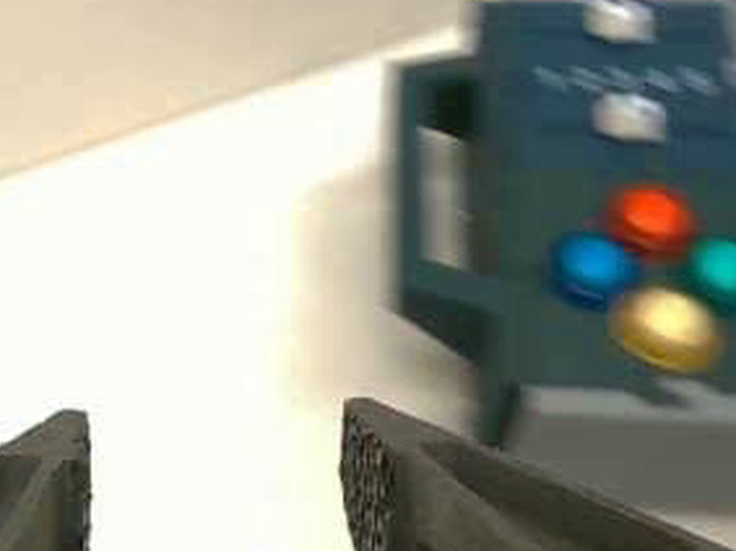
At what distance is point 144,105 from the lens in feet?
1.870

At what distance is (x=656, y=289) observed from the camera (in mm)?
442

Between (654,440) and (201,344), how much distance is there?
0.198 m

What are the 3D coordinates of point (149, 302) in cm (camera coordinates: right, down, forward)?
(-10.4, 1.3, 52.8)

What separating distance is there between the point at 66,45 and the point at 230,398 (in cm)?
18.3

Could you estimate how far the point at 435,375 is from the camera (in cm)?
51.9

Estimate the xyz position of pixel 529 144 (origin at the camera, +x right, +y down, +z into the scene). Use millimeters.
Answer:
(63, -54, 482)

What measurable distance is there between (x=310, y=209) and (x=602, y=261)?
0.169 meters

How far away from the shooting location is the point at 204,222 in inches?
21.89

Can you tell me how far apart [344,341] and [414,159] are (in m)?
0.096

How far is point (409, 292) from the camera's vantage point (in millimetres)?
445

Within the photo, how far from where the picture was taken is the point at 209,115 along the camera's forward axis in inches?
23.44

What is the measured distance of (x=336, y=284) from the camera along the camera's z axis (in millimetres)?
542

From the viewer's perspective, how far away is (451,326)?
0.453 metres

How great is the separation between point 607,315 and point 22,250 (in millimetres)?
276

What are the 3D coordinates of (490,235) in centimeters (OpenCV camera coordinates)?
(4.5, -1.6, 45.8)

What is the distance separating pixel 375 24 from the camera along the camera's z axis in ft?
1.996
